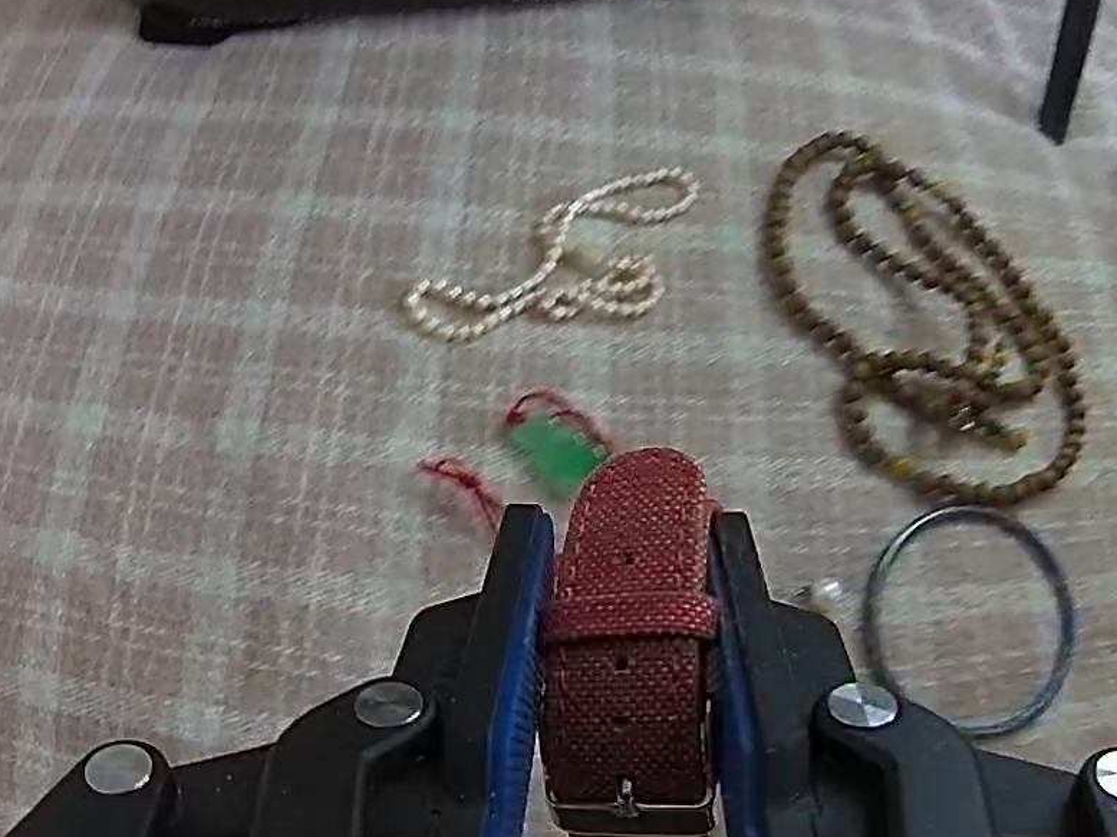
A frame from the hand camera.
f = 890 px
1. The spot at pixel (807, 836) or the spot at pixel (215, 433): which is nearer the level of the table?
It's the spot at pixel (215, 433).
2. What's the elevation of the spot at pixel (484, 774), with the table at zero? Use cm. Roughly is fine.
It's 14 cm up.
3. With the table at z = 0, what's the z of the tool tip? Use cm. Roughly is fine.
The drop is 10 cm.
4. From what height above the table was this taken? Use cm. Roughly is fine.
It's 23 cm up.
